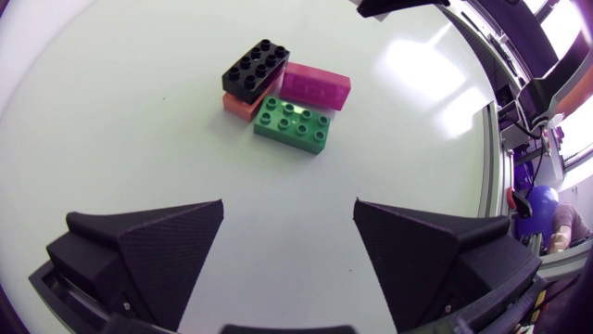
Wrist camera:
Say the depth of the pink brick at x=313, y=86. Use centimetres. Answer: Looks like 19.0 centimetres.
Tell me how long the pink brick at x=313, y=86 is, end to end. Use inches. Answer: My estimate is 2.4 inches.
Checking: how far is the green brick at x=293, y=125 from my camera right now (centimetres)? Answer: 18.3 centimetres, roughly.
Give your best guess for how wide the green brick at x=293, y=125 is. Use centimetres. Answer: My estimate is 3.4 centimetres.
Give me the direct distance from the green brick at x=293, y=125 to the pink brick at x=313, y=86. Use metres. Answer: ~0.043 metres
